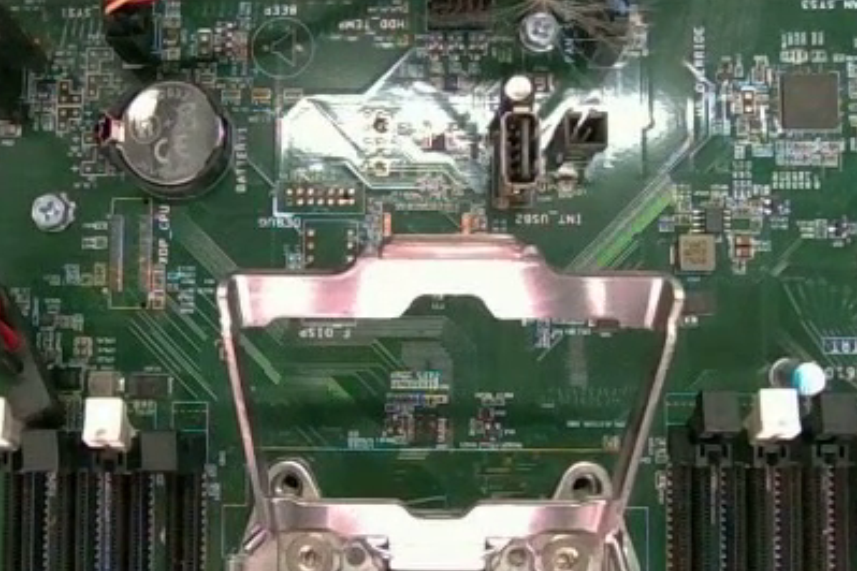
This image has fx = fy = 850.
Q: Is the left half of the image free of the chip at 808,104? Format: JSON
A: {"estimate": "yes"}
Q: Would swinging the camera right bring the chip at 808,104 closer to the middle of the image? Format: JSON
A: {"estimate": "yes"}
